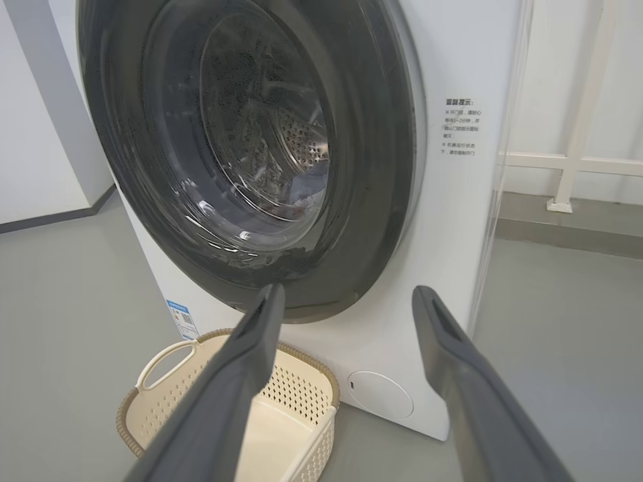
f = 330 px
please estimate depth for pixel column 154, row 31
Pixel column 154, row 31 is at a depth of 0.381 m.
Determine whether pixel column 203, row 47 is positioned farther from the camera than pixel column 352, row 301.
Yes
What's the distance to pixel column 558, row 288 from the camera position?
The range from the camera to pixel column 558, row 288 is 0.777 m.
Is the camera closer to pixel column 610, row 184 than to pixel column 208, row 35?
No
